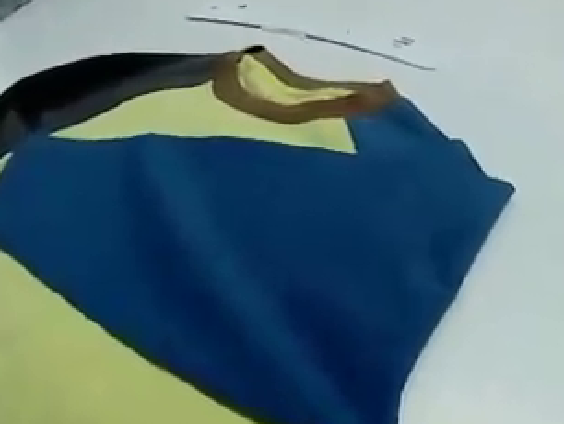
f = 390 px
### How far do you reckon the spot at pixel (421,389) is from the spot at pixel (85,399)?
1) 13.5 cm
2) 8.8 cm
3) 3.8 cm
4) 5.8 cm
1) 13.5 cm

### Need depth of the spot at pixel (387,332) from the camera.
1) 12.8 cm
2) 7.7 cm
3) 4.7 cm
1) 12.8 cm

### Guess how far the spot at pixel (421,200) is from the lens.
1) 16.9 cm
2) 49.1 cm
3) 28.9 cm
1) 16.9 cm

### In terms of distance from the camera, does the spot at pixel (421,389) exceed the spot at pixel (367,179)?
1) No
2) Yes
1) No

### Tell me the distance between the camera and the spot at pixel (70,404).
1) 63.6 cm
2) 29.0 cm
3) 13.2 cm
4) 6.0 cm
3) 13.2 cm

